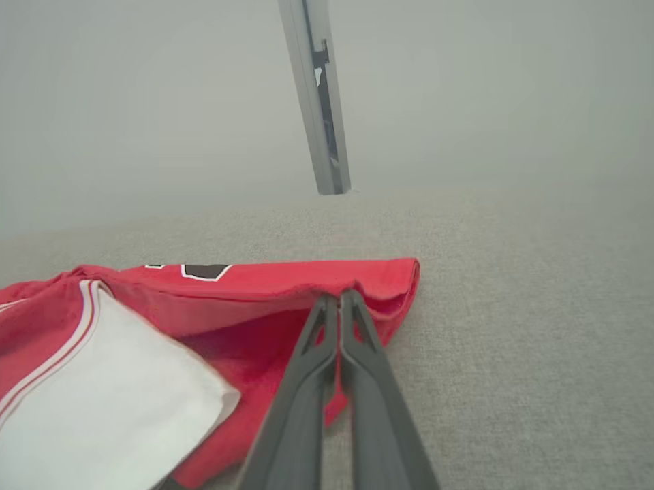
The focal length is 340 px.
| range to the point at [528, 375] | 15.8 centimeters |
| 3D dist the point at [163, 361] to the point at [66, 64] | 69.9 centimeters |
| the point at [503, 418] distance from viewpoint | 14.3 centimeters |
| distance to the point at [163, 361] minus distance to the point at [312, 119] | -46.9 centimeters |
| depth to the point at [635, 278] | 20.2 centimeters |
